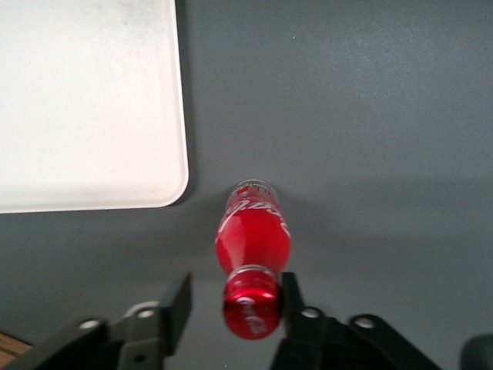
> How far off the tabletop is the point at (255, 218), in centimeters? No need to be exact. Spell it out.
twelve centimetres
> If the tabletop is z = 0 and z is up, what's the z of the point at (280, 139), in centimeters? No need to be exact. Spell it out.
zero centimetres
